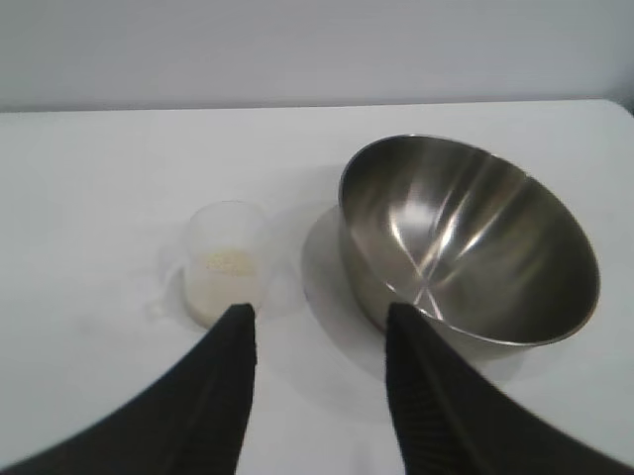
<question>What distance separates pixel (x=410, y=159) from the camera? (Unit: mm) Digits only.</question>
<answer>464</answer>
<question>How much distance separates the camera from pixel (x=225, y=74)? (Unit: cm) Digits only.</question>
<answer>55.3</answer>
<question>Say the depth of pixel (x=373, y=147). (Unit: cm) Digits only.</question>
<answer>42.6</answer>
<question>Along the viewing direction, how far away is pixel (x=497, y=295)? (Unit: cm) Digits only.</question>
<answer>43.9</answer>
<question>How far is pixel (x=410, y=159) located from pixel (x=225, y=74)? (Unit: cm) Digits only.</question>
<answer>23.7</answer>
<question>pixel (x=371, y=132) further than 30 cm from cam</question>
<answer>yes</answer>
